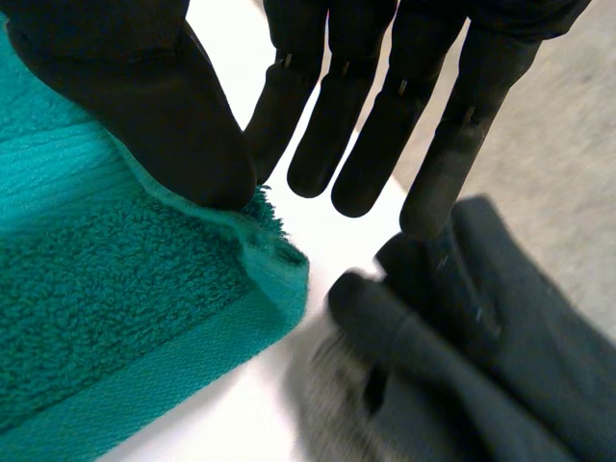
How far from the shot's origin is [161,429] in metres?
0.156

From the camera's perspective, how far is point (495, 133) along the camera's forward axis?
491 mm

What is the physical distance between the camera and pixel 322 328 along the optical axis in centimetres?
25.0
